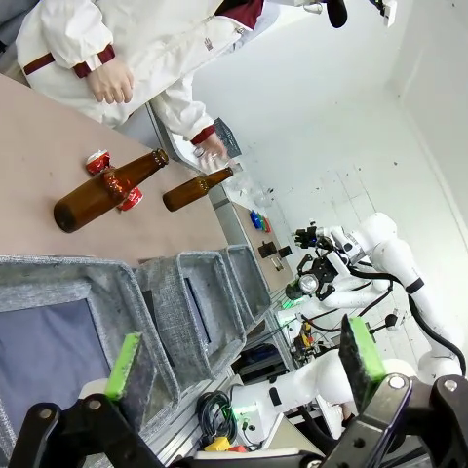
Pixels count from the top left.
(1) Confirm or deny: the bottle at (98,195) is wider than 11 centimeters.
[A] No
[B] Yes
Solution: A
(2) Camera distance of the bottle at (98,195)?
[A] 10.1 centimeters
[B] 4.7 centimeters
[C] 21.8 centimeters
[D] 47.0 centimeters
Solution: D
